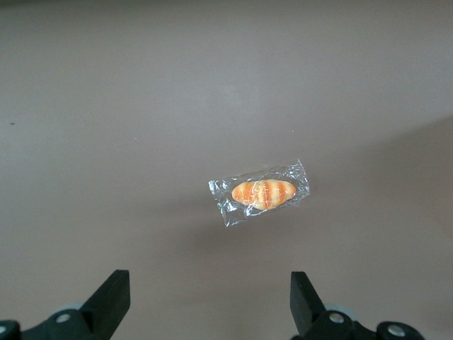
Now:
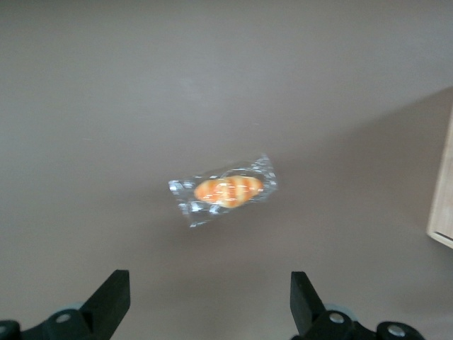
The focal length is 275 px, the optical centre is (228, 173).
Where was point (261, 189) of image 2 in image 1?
[294, 193]
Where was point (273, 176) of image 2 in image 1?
[306, 181]
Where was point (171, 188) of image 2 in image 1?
[210, 187]
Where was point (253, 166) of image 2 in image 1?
[287, 171]
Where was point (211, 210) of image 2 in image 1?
[245, 210]
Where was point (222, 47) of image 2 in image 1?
[264, 58]
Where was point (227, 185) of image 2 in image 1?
[262, 188]
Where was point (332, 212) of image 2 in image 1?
[363, 220]
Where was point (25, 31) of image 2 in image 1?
[91, 42]
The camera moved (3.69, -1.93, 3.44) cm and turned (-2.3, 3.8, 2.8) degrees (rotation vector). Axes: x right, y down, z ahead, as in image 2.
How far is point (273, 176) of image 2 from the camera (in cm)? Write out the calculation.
Match in image 1: (306, 181)
Lens distortion: small
Without the rotation = (306, 181) rotated by (2.3, -3.8, -2.8) degrees = (287, 167)
Parallax in x = 287 − 273 = 14 px
Pixels from centre = 287 − 228 = 59 px
Depth = (focal length × move right − pixels from centre × move ahead) / parallax = (275 × 3.69 − 59 × 3.44) / 14 = (1014.75 − 202.96) / 14 = 811.79 / 14 = 58.0 cm
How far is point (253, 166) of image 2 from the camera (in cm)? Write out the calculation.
Match in image 1: (287, 171)
Lens distortion: small
Without the rotation = (287, 171) rotated by (2.3, -3.8, -2.8) degrees = (268, 158)
Parallax in x = 268 − 253 = 15 px
Pixels from centre = 268 − 228 = 40 px
Depth = (focal length × move right − pixels from centre × move ahead) / parallax = (275 × 3.69 − 40 × 3.44) / 15 = (1014.75 − 137.6) / 15 = 877.15 / 15 = 58.5 cm
